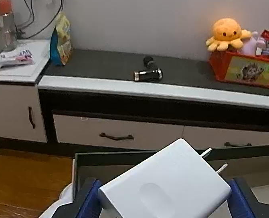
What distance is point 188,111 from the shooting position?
3.455ft

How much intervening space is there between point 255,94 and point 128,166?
1008 millimetres

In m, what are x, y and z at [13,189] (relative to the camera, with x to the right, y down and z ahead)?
(-0.581, 0.368, 1.020)

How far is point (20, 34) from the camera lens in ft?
3.908

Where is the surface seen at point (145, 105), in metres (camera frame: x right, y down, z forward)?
(0.043, -0.014, 1.037)

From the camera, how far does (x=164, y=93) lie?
0.997 metres

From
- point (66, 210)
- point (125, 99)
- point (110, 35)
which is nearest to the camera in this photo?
point (66, 210)

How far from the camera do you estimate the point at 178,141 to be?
0.388ft

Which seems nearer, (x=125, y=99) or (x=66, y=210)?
(x=66, y=210)

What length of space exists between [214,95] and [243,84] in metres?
0.222

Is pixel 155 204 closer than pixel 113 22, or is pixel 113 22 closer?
pixel 155 204

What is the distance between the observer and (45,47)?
1.148m

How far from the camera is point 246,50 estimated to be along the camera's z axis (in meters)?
1.048

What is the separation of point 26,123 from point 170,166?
1.111 metres

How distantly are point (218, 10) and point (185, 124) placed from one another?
0.609 m

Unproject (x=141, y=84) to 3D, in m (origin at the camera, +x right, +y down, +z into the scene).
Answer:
(0.028, -0.102, 1.031)

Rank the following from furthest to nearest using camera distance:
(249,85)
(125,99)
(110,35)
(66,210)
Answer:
(110,35) > (249,85) > (125,99) > (66,210)

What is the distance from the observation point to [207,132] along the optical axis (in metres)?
1.097

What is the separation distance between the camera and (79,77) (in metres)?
1.042

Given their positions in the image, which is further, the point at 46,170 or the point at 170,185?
the point at 46,170

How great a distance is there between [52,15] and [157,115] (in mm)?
727

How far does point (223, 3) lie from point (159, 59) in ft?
1.459

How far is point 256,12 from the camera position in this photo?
3.671 ft
